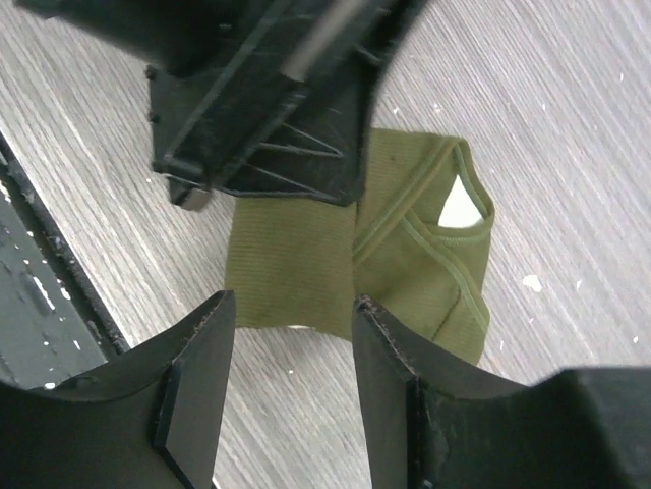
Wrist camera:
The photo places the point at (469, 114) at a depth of 241 mm.
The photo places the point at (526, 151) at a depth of 245 mm.
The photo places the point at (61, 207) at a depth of 199 mm.
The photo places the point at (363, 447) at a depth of 216 mm.
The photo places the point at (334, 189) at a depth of 186 mm.
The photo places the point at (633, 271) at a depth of 251 mm.
